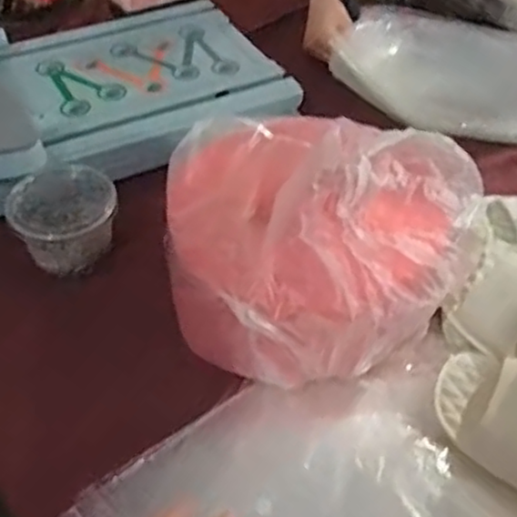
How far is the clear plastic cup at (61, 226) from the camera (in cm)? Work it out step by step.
Opposite edges: (4, 211), (116, 211)
Real size ≈ 12.5 cm
Size in the image = 116 - 4 = 112 px
Focal length ≈ 680 px
Distance = focal length * real size / size in the image = 680 * 12.5 / 112 = 75.9 cm
